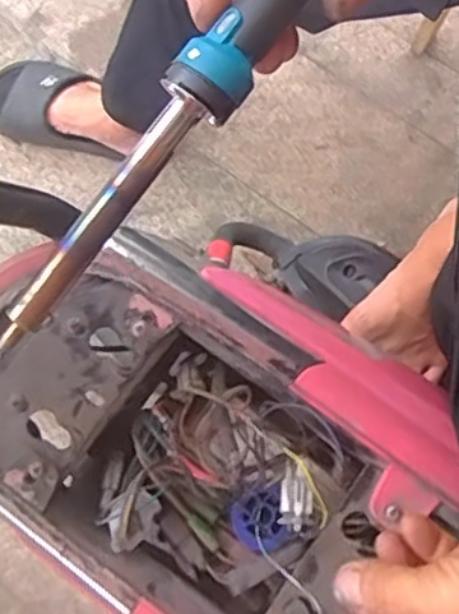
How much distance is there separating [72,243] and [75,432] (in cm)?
23.3

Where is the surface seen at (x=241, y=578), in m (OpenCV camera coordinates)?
(0.009, 0.151, 0.477)

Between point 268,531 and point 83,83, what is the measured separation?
2.139 ft

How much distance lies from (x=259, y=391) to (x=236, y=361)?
0.88 inches

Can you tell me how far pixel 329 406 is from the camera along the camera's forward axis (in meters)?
0.444

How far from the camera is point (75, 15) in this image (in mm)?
983

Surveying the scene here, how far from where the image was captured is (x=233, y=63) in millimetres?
232

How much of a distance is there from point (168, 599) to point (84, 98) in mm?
620

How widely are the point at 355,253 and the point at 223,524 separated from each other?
0.279 m

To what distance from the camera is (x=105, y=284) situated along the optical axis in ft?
1.441

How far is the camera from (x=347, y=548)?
0.464 m

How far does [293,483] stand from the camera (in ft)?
1.484

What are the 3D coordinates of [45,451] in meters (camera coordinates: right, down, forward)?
(-0.102, 0.075, 0.454)

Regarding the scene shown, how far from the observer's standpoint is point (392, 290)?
61.9cm

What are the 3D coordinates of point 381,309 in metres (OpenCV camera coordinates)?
(0.128, -0.001, 0.620)

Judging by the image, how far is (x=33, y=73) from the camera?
940mm

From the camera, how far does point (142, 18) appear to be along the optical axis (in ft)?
2.377
